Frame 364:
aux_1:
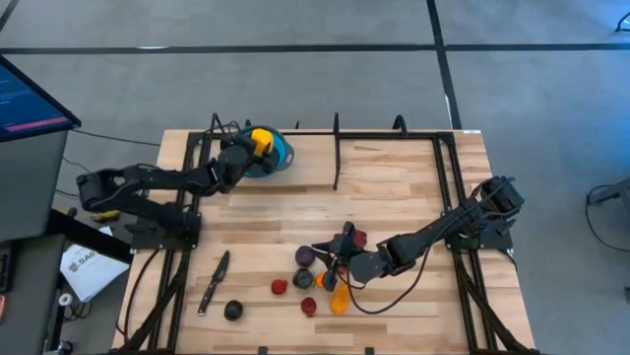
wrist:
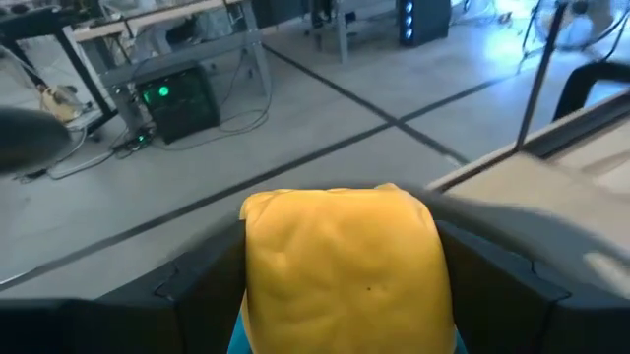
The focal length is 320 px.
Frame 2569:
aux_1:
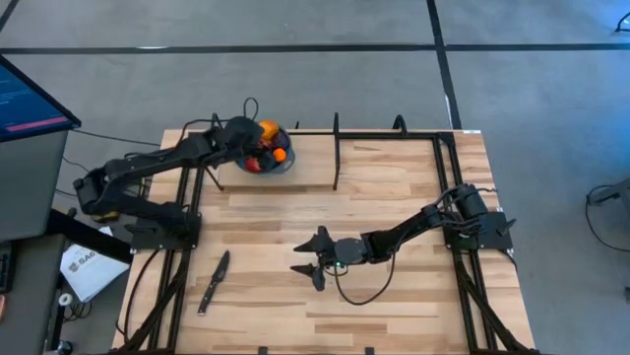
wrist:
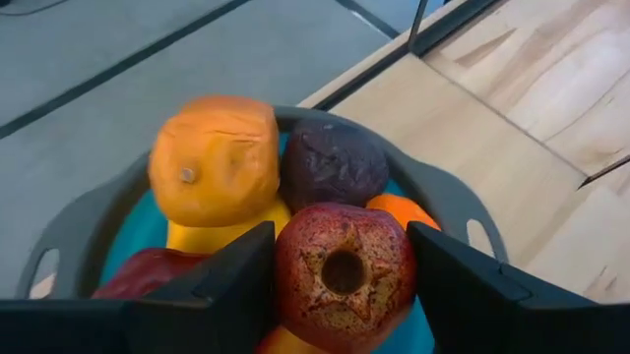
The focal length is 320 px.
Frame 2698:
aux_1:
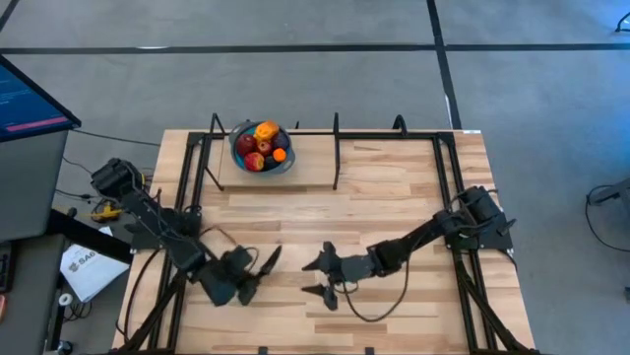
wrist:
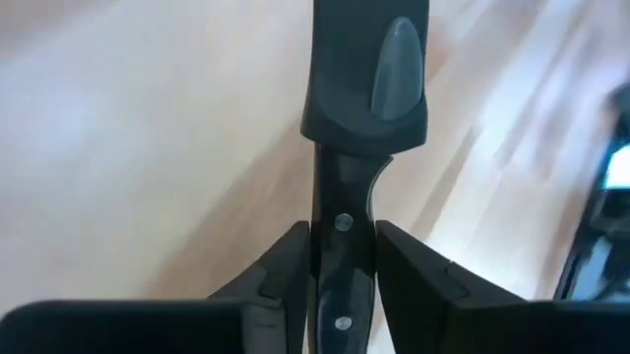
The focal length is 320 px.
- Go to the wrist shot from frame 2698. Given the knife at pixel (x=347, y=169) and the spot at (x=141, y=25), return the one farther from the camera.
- The more distant is the spot at (x=141, y=25).
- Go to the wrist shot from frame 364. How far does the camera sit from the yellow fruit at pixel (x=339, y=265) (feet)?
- The yellow fruit at pixel (x=339, y=265) sits about 0.3 feet away.
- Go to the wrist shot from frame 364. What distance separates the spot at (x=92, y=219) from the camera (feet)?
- 5.9 feet, roughly.
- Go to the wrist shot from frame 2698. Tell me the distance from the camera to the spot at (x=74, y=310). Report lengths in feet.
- I'd estimate 0.1 feet.
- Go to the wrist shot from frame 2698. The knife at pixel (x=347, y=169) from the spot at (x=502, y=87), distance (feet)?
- ~0.7 feet
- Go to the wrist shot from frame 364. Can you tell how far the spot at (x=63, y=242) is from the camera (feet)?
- I'd say 5.5 feet.
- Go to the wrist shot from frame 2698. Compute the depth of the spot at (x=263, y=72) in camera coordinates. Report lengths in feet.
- Depth: 0.5 feet.
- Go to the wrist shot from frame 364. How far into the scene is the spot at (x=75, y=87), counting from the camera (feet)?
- The camera is 7.6 feet from the spot at (x=75, y=87).
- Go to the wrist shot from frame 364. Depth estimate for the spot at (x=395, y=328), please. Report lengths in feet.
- Depth: 0.3 feet.
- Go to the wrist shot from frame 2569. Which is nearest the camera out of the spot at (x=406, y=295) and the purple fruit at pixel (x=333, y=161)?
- Going with the spot at (x=406, y=295).
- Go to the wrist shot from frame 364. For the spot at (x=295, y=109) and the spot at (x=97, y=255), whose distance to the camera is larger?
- the spot at (x=295, y=109)
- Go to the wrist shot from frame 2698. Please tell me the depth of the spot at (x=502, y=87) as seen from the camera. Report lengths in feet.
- Somewhere near 0.8 feet.
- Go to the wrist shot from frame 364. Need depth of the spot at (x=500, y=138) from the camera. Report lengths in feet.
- It's 6.0 feet away.
